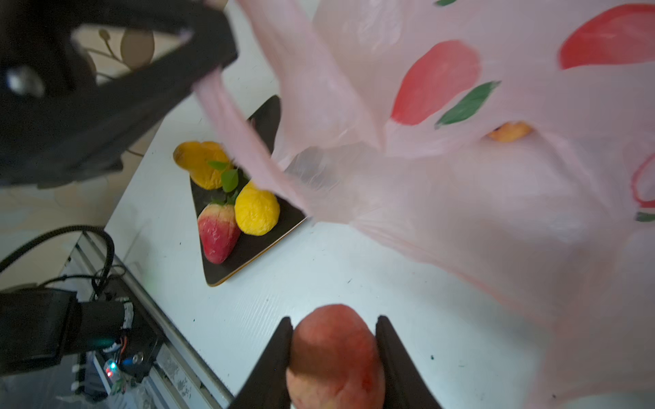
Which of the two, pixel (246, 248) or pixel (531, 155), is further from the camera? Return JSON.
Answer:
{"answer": "pixel (246, 248)"}
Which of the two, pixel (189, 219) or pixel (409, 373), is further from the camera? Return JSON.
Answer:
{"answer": "pixel (189, 219)"}
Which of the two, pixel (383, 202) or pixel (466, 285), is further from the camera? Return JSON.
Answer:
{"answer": "pixel (383, 202)"}
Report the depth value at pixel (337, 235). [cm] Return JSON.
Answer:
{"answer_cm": 26.2}
